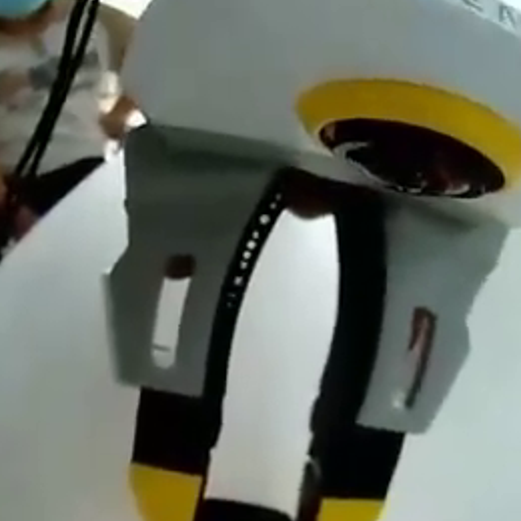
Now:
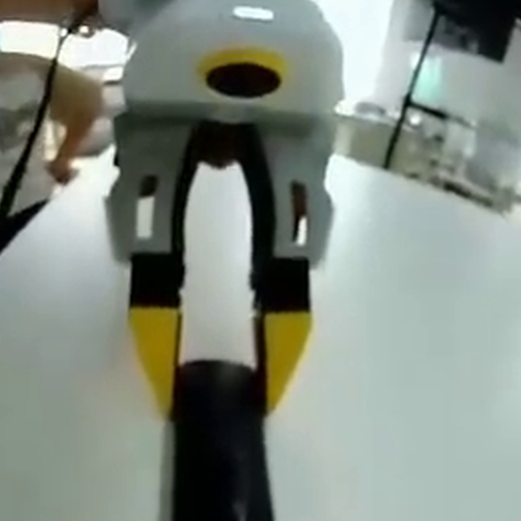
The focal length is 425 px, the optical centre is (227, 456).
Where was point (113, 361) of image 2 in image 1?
[119, 465]
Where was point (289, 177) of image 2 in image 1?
[415, 297]
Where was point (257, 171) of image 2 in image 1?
[361, 276]
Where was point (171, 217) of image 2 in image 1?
[209, 337]
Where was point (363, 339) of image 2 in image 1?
[430, 457]
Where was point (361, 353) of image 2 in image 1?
[424, 480]
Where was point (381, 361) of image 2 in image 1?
[444, 493]
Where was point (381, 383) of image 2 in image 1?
out of view
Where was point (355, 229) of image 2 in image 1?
hidden
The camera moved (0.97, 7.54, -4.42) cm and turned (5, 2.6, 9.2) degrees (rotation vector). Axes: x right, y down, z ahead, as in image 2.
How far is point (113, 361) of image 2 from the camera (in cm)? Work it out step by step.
In image 1: (119, 465)
Lens distortion: too large to triangulate
Depth by eye ≈ 21.1 cm
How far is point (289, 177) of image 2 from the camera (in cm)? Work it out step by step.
In image 1: (415, 297)
Lens distortion: too large to triangulate
Depth by eye ≈ 14.1 cm
